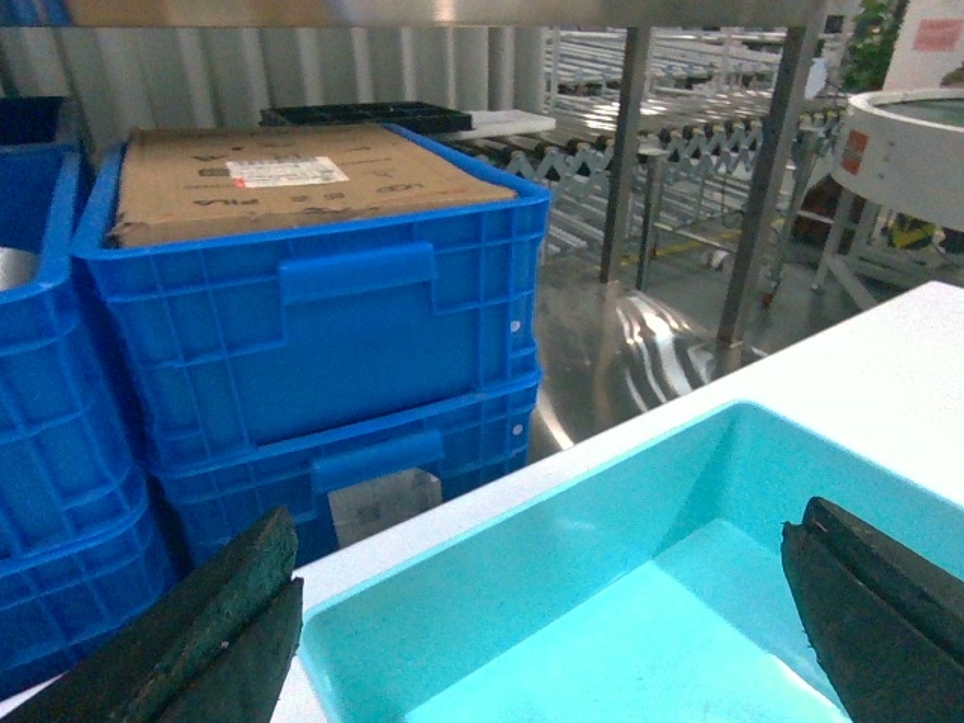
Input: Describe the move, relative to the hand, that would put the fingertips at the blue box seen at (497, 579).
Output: Left by 0.6 centimetres; down by 18.9 centimetres; forward by 15.0 centimetres.
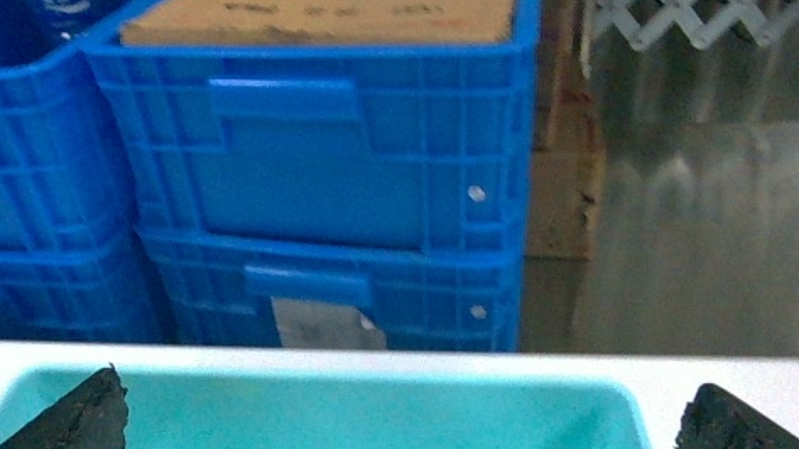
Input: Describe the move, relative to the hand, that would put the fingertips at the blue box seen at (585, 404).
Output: Right by 10.7 centimetres; down by 16.3 centimetres; forward by 17.0 centimetres.
